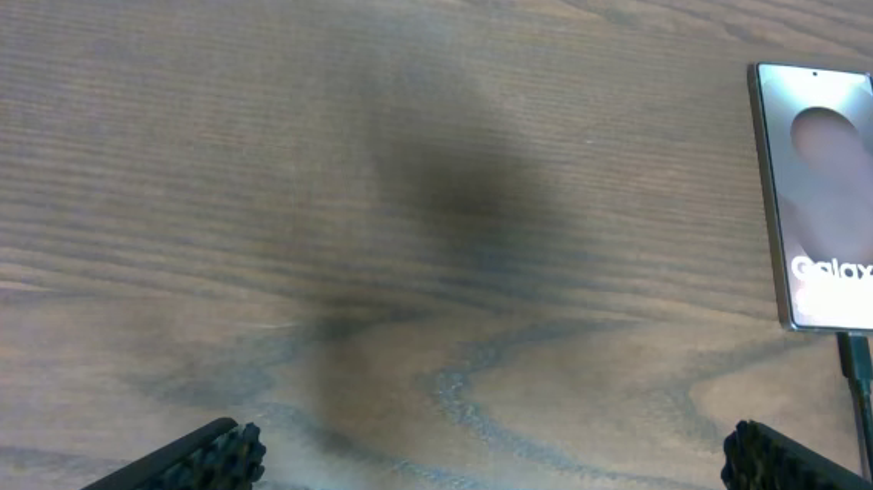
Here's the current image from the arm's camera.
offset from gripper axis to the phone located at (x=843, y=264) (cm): 19 to the right, 4 down
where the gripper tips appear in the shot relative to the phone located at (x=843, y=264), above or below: below
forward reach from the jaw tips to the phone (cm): 18
